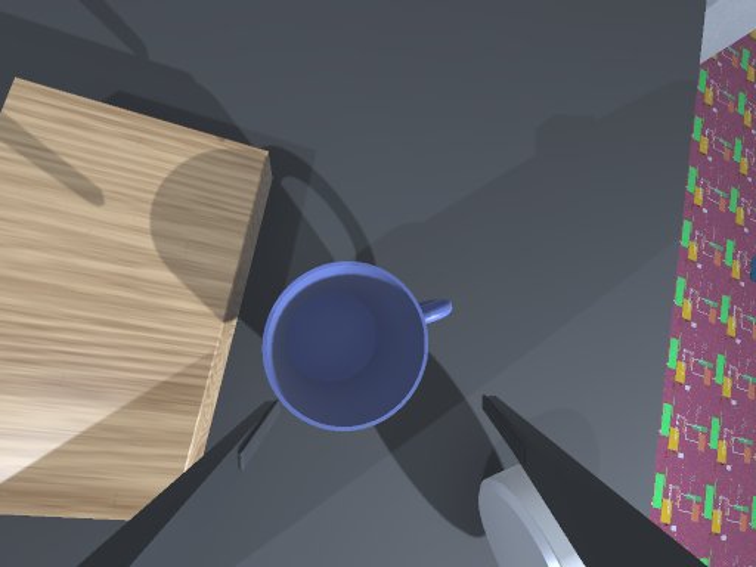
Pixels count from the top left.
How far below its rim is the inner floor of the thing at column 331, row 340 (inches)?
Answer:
2.9
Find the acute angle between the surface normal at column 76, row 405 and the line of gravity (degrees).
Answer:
0
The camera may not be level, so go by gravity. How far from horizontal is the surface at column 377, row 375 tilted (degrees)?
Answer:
83
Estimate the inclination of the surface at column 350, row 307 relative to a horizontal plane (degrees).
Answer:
1
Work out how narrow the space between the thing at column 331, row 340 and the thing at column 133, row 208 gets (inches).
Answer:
1.0
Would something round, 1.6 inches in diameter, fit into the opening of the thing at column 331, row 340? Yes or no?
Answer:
yes
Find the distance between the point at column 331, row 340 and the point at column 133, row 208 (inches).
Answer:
5.3
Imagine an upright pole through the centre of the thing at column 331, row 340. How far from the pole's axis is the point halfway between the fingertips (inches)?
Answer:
0.9
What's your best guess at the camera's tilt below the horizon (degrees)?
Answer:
74
